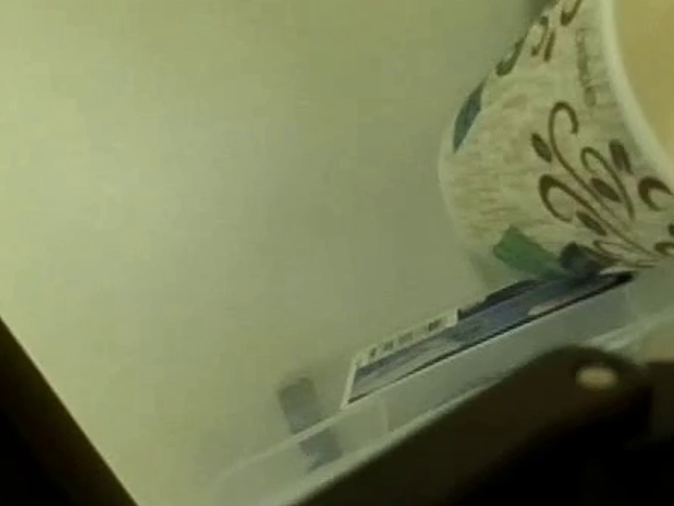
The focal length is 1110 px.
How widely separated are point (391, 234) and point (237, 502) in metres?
0.103

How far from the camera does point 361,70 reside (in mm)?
327

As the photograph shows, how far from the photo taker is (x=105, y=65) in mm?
327

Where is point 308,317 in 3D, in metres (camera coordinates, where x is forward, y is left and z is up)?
(0.355, 0.008, -0.020)

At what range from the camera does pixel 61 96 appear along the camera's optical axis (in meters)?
0.330

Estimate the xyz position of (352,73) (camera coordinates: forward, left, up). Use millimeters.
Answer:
(327, -5, 52)

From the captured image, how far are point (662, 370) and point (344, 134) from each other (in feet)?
0.703

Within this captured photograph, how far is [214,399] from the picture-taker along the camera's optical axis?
365 millimetres

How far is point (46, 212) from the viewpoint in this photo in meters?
0.343

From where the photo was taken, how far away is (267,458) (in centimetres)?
37.3

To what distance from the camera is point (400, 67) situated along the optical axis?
1.071 feet

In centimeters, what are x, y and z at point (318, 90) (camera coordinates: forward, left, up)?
(32.9, 0.5, 4.8)

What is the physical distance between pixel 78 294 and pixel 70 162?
4.1 cm

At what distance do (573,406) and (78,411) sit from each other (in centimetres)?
27.5

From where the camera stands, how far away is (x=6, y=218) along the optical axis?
34.3 cm

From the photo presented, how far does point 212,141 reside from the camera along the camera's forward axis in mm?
335
